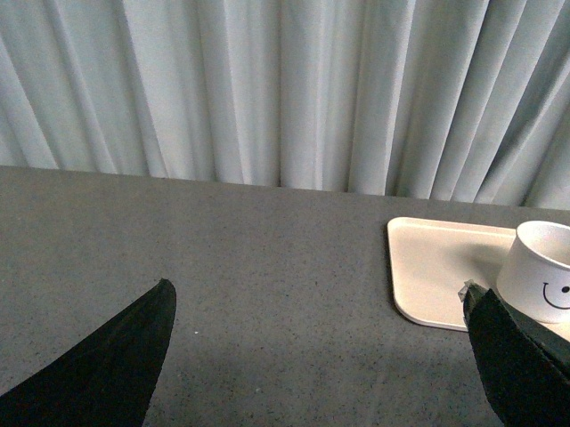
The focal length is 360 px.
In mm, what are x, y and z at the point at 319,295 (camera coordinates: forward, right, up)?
(435, 42, -94)

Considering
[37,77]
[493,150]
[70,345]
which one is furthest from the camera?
[37,77]

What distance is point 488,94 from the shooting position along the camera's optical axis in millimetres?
535

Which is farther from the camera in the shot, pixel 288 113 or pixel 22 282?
pixel 288 113

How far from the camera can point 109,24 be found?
57.7cm

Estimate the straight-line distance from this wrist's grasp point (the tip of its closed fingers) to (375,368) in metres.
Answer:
0.28

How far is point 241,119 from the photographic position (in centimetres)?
63.5

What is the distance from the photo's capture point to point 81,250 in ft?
1.66

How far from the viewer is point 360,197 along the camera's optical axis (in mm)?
686

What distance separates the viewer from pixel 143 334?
3.19 inches

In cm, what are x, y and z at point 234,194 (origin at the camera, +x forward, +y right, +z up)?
(68.1, -9.6, 4.7)

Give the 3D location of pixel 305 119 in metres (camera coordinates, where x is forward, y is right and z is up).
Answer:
(0.613, 0.037, 0.171)

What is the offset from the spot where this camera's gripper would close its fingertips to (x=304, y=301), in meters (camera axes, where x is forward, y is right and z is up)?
(0.323, 0.014, -0.077)

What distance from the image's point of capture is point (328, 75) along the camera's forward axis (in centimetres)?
58.5

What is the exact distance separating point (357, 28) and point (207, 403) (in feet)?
1.80

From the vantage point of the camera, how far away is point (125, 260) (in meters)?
0.49

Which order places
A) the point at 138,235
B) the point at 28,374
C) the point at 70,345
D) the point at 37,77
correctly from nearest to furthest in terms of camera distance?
1. the point at 28,374
2. the point at 70,345
3. the point at 138,235
4. the point at 37,77

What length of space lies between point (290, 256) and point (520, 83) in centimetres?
42.5

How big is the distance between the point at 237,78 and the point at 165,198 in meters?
0.25

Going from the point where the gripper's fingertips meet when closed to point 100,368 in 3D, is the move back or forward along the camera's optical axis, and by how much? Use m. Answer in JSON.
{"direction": "back", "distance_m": 0.035}

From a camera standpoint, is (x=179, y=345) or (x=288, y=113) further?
(x=288, y=113)

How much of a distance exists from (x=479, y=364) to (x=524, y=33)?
22.09 inches

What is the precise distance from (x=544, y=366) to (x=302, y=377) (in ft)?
0.96

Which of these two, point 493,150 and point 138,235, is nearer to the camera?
point 138,235

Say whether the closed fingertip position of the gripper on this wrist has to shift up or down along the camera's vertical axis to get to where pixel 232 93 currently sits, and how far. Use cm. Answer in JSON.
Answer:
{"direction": "up", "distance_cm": 23.2}

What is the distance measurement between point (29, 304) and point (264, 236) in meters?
0.31

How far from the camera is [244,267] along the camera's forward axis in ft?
1.58
